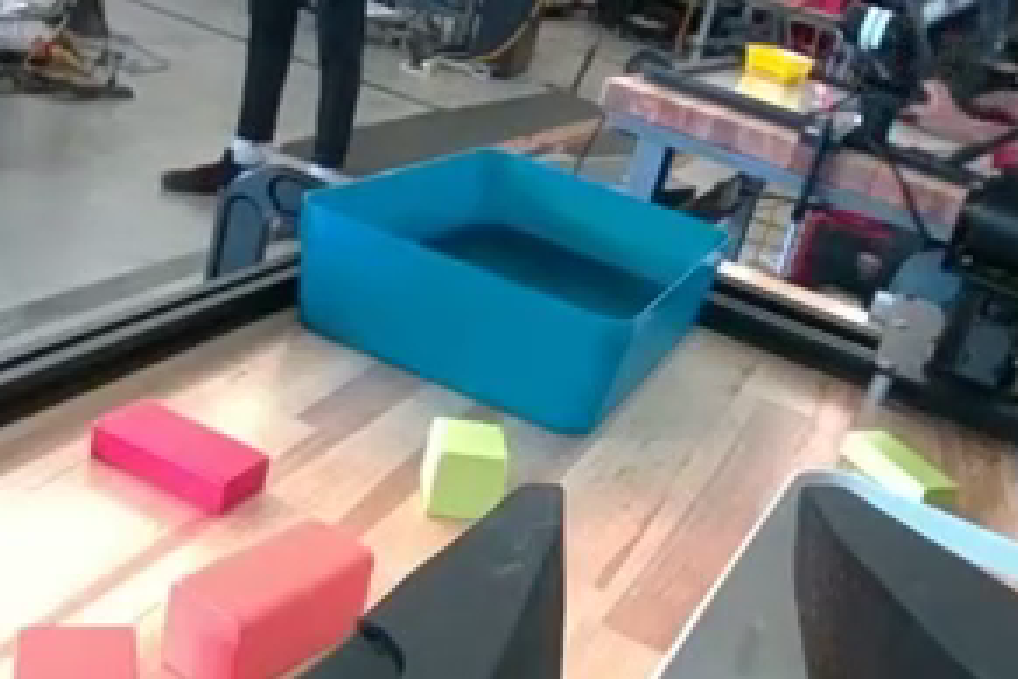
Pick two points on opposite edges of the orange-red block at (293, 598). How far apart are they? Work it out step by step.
Real size ~ 7.0 cm
Edges: (165, 662), (372, 559)
Size in pixels = sqrt((372 - 165)**2 + (662 - 559)**2) = 231 px
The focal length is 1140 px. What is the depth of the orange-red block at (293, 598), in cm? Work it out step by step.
Distance = focal length * real size / size in pixels = 1140 * 7.0 / 231 = 34.5 cm
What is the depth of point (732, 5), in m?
4.438
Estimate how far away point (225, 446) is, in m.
0.440
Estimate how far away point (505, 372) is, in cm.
56.4
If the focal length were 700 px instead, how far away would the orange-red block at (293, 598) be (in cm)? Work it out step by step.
Distance = focal length * real size / size in pixels = 700 * 7.0 / 231 = 21.2 cm
